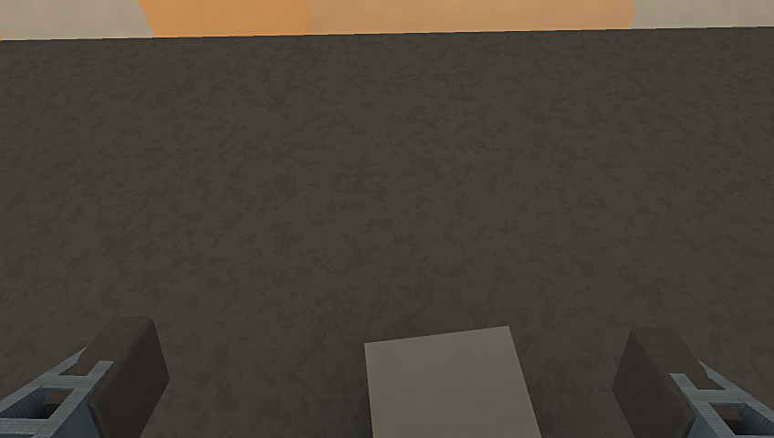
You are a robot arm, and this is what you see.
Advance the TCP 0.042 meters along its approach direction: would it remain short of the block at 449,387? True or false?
False.
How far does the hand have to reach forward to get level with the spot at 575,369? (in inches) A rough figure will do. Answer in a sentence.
Along the tool axis, the spot at 575,369 sits beyond the tool tip by 2 inches.
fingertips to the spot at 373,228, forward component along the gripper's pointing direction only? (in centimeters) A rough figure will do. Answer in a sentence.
Along the tool axis, the spot at 373,228 sits beyond the tool tip by 12 centimeters.
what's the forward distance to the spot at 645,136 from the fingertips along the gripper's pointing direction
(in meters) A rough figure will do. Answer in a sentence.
To be level with the spot at 645,136, the gripper must still advance 0.17 meters.
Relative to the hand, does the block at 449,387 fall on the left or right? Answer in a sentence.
In this image, the block at 449,387 sits on the gripper's right.
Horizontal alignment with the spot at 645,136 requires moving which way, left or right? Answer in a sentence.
From the hand's current position, the spot at 645,136 is to the right.
